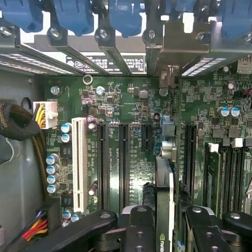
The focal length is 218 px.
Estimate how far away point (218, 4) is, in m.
0.085
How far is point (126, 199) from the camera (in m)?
0.210
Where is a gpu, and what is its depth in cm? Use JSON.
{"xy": [164, 207], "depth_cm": 12.7}
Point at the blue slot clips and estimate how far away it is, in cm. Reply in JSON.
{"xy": [124, 8], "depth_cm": 7.8}
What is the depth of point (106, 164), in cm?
20.7
